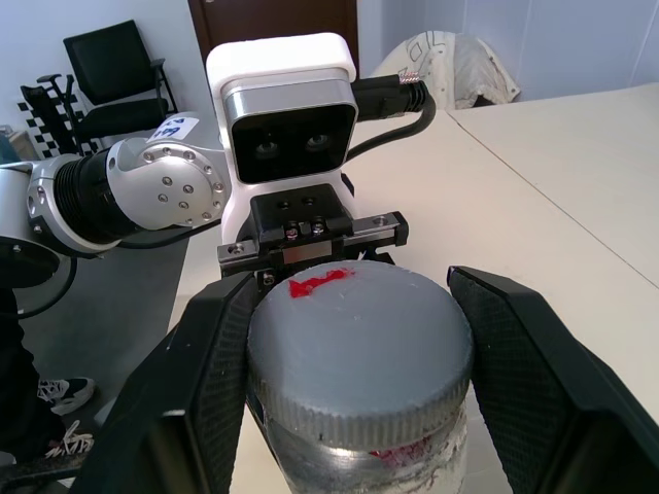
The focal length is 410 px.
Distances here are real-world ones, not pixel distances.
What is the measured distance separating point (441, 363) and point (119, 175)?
21.9cm

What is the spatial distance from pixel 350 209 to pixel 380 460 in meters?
0.123

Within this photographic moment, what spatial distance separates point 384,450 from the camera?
7.2 centimetres

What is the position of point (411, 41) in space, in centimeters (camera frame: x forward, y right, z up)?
(134.9, 29.1, 67.6)

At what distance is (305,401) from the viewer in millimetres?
73

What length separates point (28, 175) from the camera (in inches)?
10.25

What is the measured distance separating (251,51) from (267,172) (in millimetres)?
45

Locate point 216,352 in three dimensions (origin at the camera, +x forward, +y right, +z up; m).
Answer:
(0.066, -0.017, -0.018)

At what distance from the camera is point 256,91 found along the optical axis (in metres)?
0.132

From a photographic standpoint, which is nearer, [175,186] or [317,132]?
[317,132]

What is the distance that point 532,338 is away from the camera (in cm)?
6.6

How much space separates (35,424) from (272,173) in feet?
3.541

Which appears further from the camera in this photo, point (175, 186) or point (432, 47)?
point (432, 47)

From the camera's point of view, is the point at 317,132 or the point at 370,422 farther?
the point at 317,132

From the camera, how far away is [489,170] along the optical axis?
54.4cm

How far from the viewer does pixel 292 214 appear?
0.166m

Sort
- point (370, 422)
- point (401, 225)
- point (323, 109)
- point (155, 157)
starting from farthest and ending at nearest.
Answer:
point (155, 157)
point (401, 225)
point (323, 109)
point (370, 422)

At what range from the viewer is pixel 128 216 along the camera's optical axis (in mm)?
252

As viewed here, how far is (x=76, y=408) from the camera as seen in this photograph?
1.117m

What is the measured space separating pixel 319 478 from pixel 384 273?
0.046m

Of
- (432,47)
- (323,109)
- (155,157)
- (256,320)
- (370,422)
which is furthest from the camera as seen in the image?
(432,47)

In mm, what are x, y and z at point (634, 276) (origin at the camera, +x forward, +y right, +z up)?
(361, 278, -28)

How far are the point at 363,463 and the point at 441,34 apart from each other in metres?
1.410
